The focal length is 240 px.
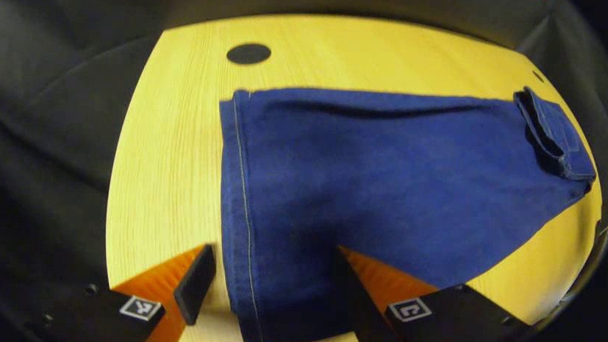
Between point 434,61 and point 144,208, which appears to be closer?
point 144,208

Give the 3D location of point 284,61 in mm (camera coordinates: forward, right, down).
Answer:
(238, -19, -140)

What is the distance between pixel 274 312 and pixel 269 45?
0.308 metres

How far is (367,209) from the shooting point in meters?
0.159

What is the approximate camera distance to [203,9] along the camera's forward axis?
9.50 inches

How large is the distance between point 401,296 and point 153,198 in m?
0.175

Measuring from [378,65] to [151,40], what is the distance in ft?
1.104

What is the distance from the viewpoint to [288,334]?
0.365ft

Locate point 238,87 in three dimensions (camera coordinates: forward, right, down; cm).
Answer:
(21.2, -6.3, -9.3)

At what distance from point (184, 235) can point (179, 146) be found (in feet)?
0.275

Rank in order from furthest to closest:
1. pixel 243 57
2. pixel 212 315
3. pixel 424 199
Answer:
pixel 243 57 > pixel 424 199 > pixel 212 315

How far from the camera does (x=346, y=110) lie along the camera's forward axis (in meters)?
0.191

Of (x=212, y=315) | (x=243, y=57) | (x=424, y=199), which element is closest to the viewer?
(x=212, y=315)

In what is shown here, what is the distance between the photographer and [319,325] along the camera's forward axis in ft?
0.381

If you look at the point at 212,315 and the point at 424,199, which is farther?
the point at 424,199

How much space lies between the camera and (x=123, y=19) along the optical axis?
19.1 centimetres

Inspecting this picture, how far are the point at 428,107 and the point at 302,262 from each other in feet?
0.625

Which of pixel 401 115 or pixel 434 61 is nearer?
pixel 401 115

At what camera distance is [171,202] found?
0.151 m

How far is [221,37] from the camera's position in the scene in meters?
0.256

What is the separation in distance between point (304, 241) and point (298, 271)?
0.074 feet

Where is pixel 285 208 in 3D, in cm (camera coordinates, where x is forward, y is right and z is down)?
(15.4, -1.2, 2.8)

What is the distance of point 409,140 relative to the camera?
7.46 inches
